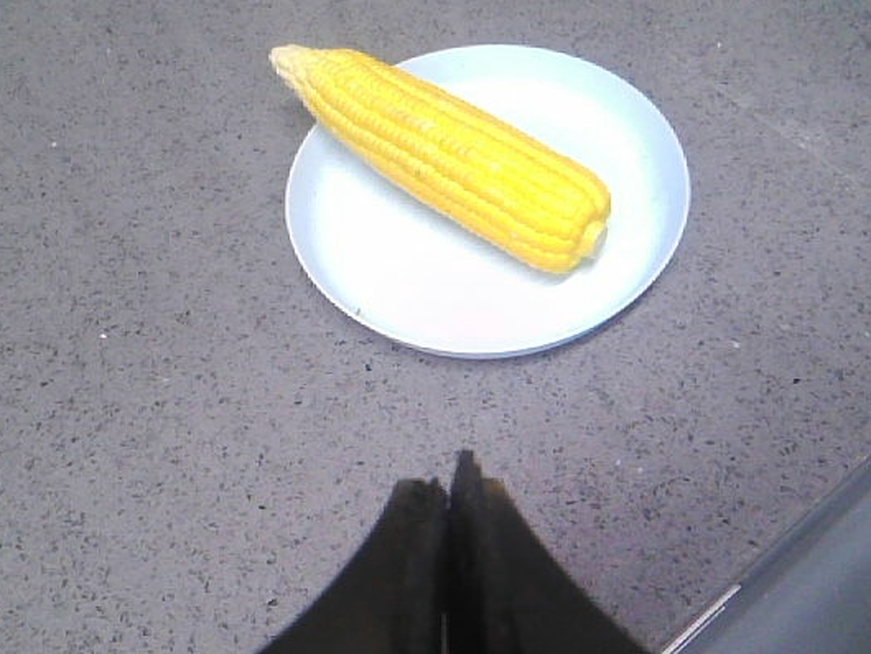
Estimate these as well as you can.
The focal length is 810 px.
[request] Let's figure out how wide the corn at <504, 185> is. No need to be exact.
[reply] 0.04 m.
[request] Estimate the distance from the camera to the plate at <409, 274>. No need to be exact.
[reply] 0.36 m.
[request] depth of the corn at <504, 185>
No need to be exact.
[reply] 0.33 m.
